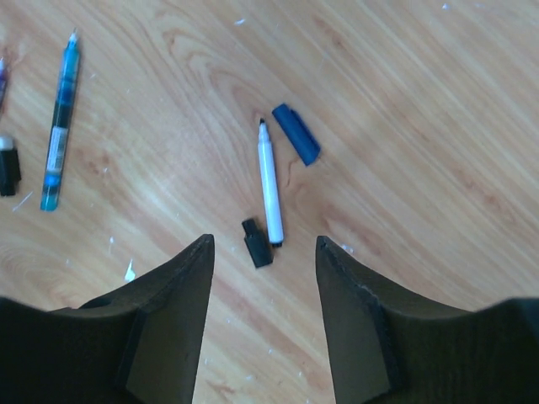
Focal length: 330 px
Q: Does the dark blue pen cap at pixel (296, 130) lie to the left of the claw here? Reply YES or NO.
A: NO
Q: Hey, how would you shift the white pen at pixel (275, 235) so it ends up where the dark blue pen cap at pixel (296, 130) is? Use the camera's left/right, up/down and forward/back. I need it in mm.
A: right: 13, then up: 67, then back: 13
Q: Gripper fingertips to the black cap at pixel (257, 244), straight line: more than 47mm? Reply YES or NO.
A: YES
